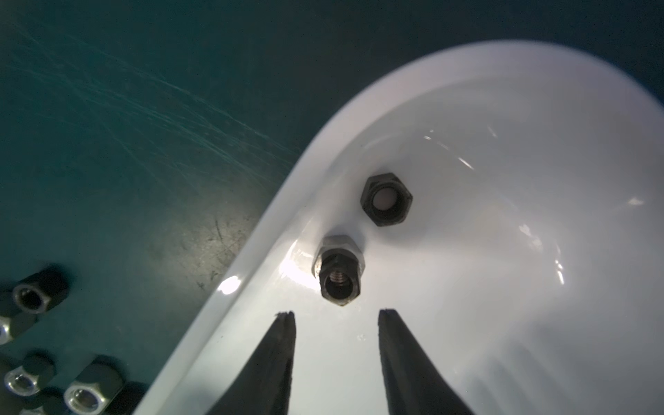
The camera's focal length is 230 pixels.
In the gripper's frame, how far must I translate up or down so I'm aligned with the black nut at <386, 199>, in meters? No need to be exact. 0.04 m up
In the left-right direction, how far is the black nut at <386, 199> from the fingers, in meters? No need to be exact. 0.02 m to the right
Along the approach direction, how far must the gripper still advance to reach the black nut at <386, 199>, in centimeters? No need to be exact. 4 cm
